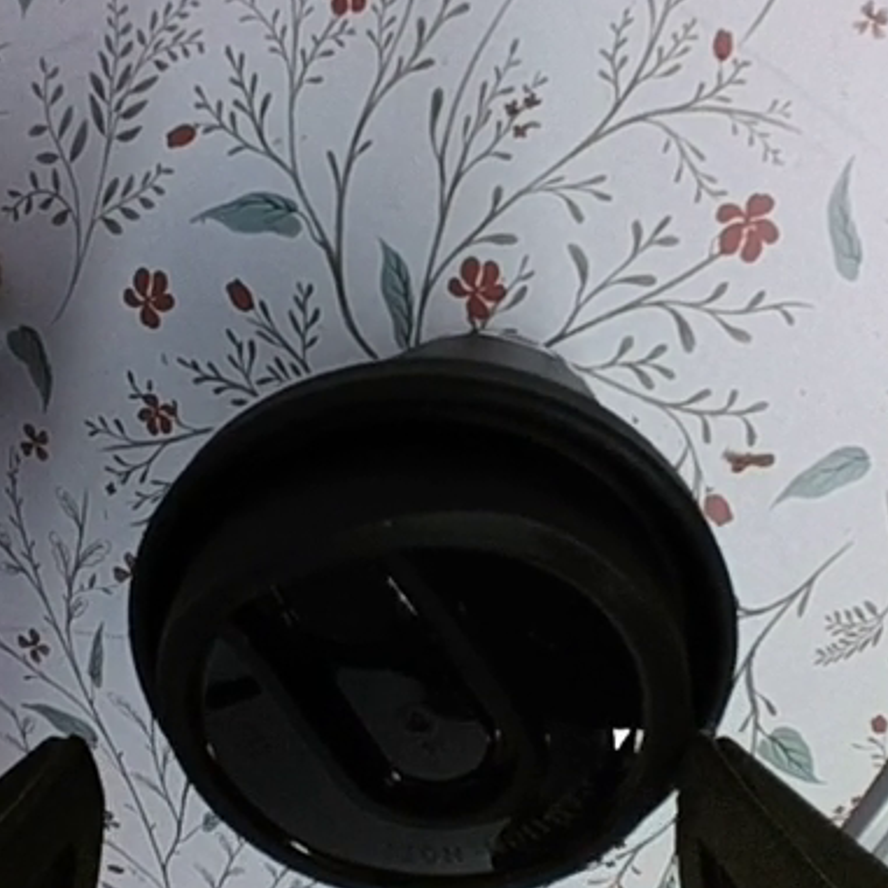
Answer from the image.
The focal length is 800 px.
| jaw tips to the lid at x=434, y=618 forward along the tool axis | 0.7 centimeters |
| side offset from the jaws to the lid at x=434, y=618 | 0.5 centimeters to the right |
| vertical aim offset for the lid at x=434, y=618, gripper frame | 2.4 centimeters up |
